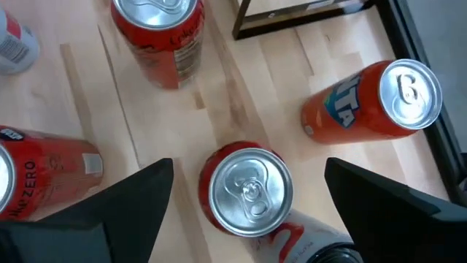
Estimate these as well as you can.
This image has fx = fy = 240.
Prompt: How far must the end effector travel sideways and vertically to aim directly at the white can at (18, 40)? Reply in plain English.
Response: In the plane normal to the approach direction, the tool must move to align with the white can at (18, 40) by 209 mm left and 56 mm up.

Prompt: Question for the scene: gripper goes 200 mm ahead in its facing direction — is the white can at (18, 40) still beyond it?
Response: No.

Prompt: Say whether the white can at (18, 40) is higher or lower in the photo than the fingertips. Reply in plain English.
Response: The white can at (18, 40) is higher in the photo.

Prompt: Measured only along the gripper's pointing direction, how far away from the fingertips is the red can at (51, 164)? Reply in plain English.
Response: Projected onto the approach axis, the distance from the fingertips to the red can at (51, 164) comes to 40 mm.

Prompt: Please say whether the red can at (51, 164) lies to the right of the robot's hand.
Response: No.

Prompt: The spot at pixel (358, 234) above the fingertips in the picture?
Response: No.

